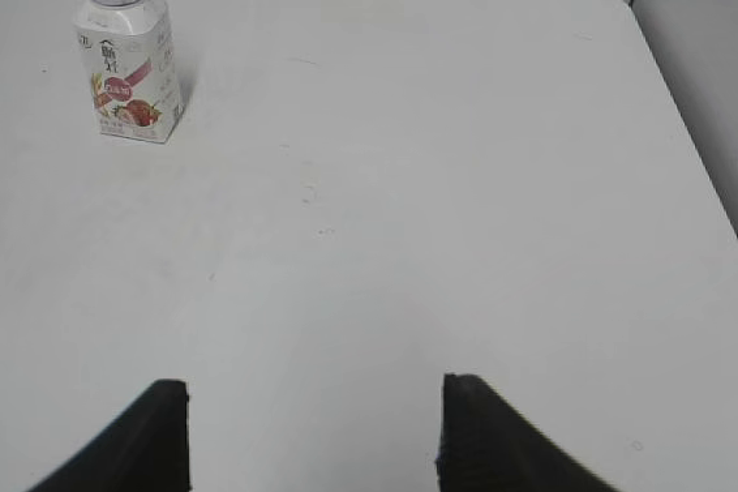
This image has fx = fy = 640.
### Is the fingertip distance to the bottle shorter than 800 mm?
yep

